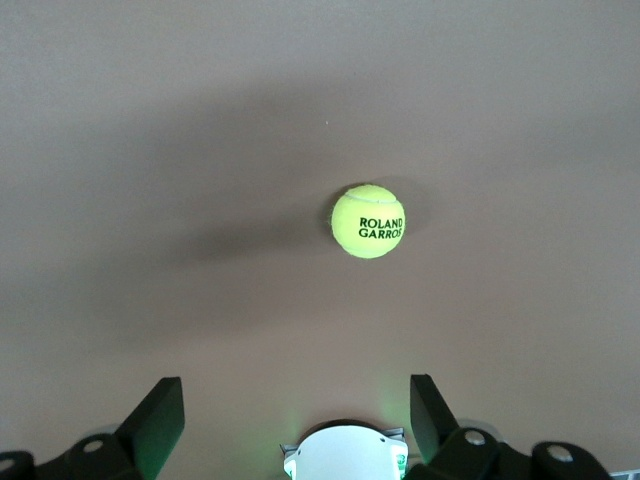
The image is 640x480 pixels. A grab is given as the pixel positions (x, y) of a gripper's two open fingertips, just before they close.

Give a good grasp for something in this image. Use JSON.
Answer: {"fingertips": [[321, 232], [414, 206]]}

